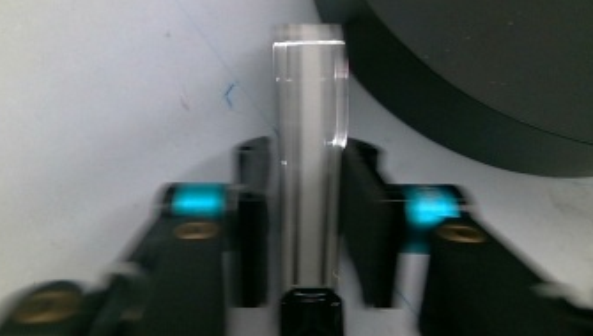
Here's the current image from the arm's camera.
The surface at x=466, y=62 and the black oval tray at x=443, y=108: which of them is farther from the lens?
(A) the black oval tray at x=443, y=108
(B) the surface at x=466, y=62
Answer: (B)
how far apart the black oval tray at x=443, y=108 and the surface at x=323, y=16
(A) 1.6 cm
(B) 2.8 cm
(C) 4.8 cm
Answer: (C)
distance camera the surface at x=381, y=13
(A) 12.5 cm
(B) 18.3 cm
(C) 26.6 cm
(D) 38.9 cm
Answer: (A)
